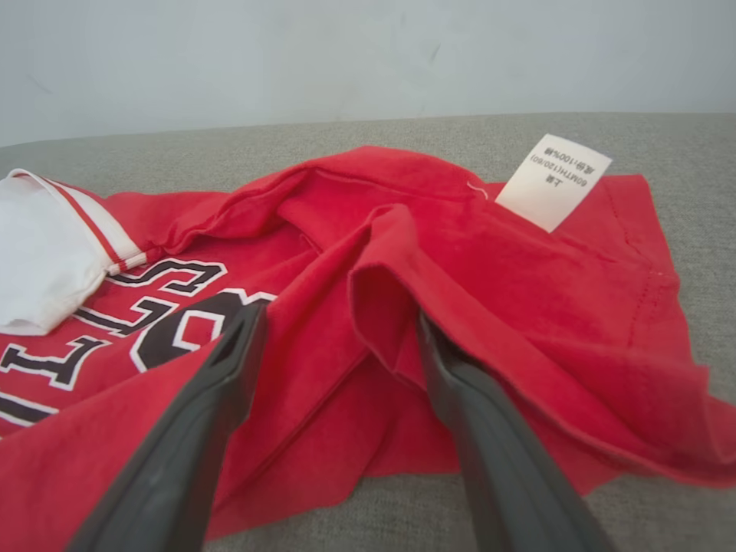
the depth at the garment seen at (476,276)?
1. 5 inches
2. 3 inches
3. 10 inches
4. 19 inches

1

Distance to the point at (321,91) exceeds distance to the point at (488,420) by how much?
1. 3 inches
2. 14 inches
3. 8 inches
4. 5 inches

2

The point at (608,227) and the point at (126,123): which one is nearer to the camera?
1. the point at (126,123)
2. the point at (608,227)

2

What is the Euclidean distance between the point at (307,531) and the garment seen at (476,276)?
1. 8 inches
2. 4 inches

2

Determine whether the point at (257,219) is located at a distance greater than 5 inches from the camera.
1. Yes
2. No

1

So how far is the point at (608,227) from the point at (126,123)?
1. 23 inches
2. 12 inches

1

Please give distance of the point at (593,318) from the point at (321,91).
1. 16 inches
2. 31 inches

1

